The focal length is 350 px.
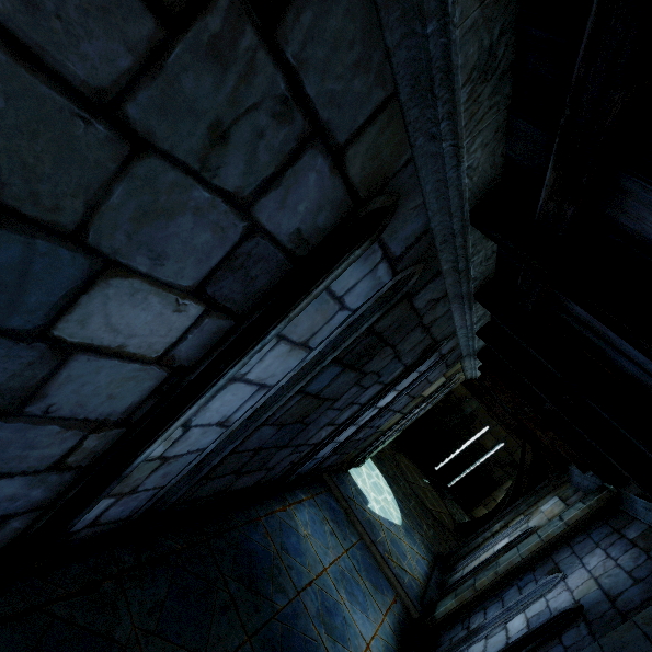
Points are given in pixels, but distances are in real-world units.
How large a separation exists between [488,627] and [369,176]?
630 cm

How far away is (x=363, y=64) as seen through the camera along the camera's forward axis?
133cm

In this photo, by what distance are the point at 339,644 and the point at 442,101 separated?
5886 millimetres

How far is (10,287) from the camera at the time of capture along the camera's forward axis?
1149 millimetres

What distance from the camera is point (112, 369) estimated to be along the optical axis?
1.70m

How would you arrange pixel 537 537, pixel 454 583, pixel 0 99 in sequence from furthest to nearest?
pixel 454 583, pixel 537 537, pixel 0 99

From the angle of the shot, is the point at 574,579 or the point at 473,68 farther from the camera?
the point at 574,579

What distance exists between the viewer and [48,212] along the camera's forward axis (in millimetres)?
1060

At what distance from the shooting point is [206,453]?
3.07m

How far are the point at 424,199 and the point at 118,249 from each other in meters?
1.75

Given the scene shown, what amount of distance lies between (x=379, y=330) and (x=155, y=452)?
2.16 meters

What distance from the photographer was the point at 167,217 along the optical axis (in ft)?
4.28

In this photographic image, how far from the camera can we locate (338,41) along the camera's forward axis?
47.7 inches

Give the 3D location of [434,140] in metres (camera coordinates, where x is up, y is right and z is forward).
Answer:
(0.95, 0.56, 1.82)

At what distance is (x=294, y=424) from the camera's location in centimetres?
400

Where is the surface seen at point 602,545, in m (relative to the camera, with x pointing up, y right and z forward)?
(-2.92, 3.66, 4.76)

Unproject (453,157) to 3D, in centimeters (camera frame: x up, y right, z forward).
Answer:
(92, 69, 193)

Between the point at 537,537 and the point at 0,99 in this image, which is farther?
the point at 537,537

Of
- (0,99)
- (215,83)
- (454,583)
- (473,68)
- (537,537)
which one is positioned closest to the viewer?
(0,99)

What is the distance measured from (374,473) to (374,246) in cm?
955

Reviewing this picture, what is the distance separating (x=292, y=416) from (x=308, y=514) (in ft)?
10.8

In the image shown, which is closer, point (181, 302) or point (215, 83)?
point (215, 83)

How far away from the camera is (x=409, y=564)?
25.7 feet
